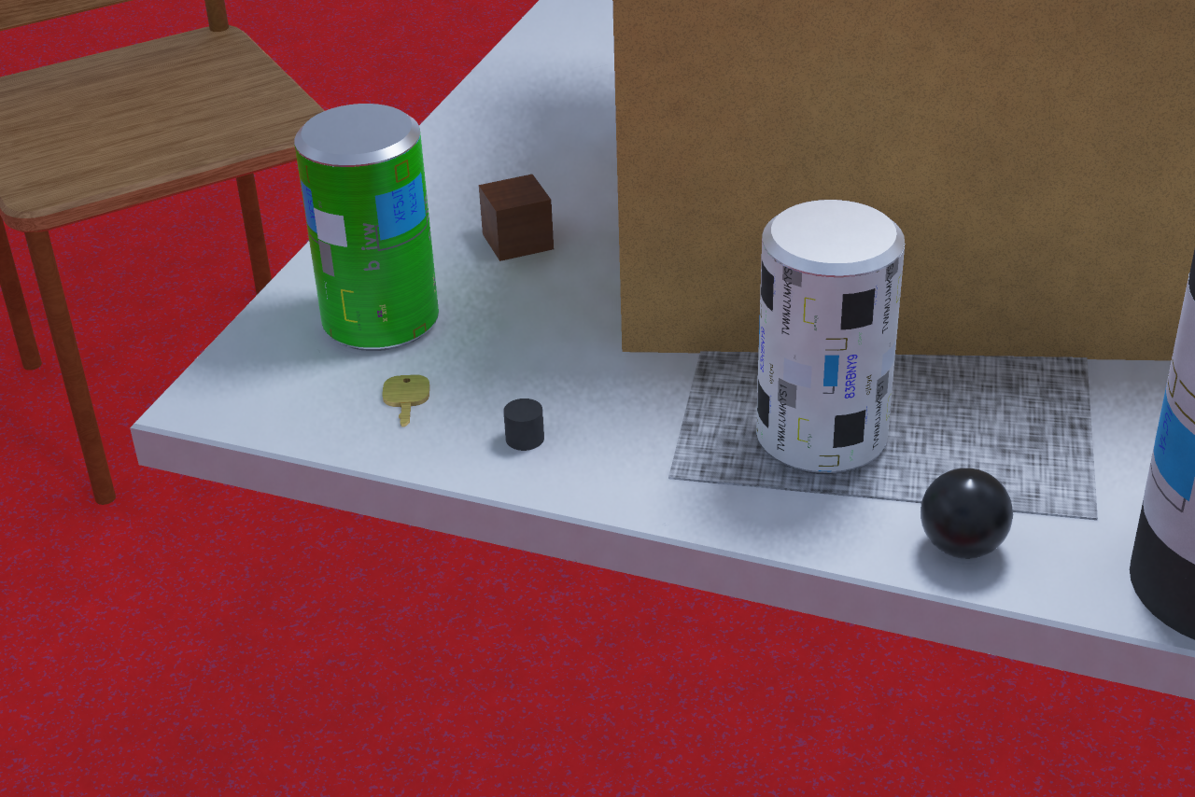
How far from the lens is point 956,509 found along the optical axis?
30.10 inches

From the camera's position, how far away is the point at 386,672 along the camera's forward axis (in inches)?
81.17

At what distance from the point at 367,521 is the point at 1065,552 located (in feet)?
5.23

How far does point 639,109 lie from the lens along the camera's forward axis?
84.7 cm

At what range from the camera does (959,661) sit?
80.61 inches

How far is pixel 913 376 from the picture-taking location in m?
0.91

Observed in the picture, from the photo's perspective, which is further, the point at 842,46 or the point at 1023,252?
the point at 1023,252

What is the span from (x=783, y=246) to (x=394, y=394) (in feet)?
0.78

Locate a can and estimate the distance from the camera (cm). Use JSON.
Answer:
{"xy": [368, 225], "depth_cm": 89.1}

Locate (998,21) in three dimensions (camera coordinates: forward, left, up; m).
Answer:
(0.806, -0.190, 0.178)

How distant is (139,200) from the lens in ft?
6.97

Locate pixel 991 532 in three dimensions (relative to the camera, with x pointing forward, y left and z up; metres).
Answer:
(0.765, -0.177, -0.060)

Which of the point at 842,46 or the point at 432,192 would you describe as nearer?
the point at 842,46

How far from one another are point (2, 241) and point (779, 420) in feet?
6.30

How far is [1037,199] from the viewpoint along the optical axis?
0.86 metres

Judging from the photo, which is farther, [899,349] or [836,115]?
[899,349]

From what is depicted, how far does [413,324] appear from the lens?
3.073 feet

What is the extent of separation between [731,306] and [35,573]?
156.9 cm
